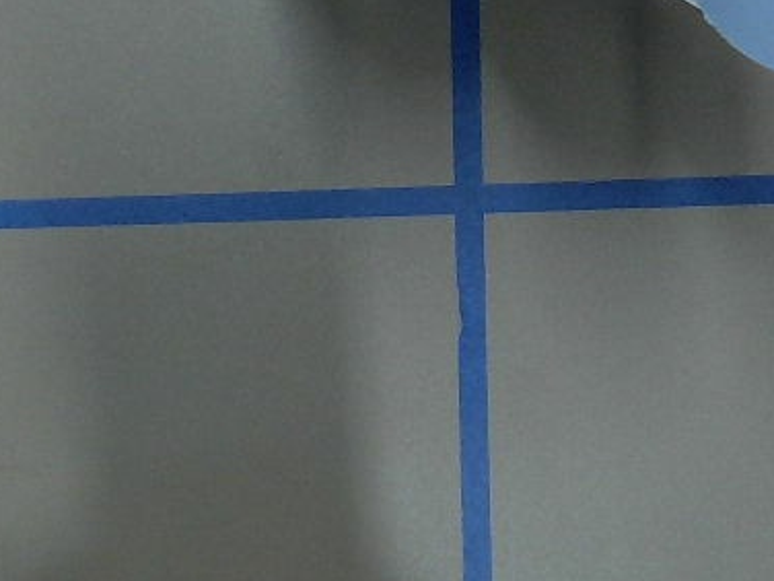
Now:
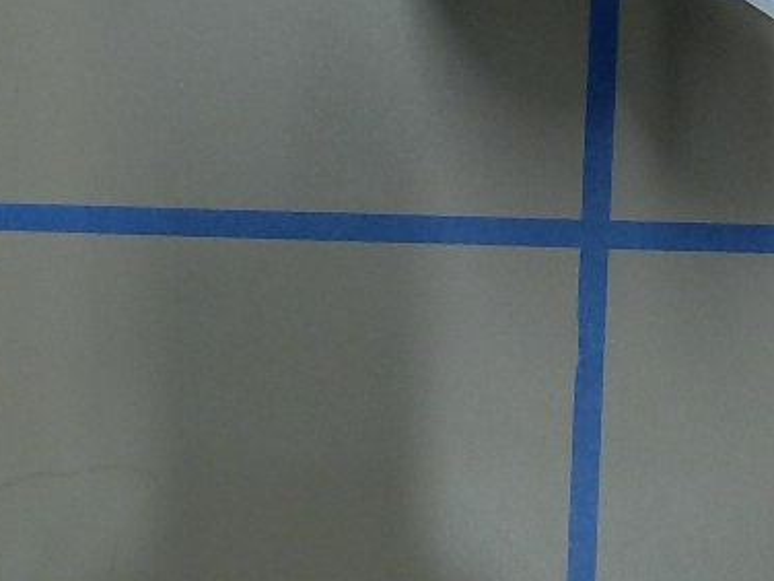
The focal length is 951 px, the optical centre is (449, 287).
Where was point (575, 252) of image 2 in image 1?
[450, 218]
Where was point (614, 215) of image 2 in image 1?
[487, 178]
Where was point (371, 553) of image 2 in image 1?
[264, 535]
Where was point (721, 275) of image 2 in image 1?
[597, 232]
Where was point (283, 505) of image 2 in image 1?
[172, 494]
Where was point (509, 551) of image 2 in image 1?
[403, 524]
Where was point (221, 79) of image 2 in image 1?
[79, 63]
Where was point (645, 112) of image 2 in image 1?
[511, 72]
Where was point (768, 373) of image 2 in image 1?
[650, 328]
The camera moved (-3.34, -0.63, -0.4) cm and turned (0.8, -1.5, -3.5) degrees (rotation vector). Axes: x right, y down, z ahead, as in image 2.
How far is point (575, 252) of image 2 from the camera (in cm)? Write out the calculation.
Same point in image 1: (450, 218)
Lens distortion: small
With the camera's turn undone = (450, 218) rotated by (-0.8, 1.5, 3.5) degrees = (479, 232)
Parallax in x = 479 - 575 = -96 px
Pixels from centre = 479 - 449 = 30 px
Depth = (focal length * move right - pixels from centre * move ahead) / parallax = (951 * (-3.34) - 30 * (-0.4)) / (-96) = (-3176.34 - (-12)) / (-96) = -3164.34 / (-96) = 33.0 cm
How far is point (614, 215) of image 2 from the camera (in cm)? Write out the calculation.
Same point in image 1: (487, 178)
Lens distortion: small
With the camera's turn undone = (487, 178) rotated by (-0.8, 1.5, 3.5) degrees = (518, 195)
Parallax in x = 518 - 614 = -96 px
Pixels from centre = 518 - 449 = 69 px
Depth = (focal length * move right - pixels from centre * move ahead) / parallax = (951 * (-3.34) - 69 * (-0.4)) / (-96) = (-3176.34 - (-27.6)) / (-96) = -3148.74 / (-96) = 32.8 cm
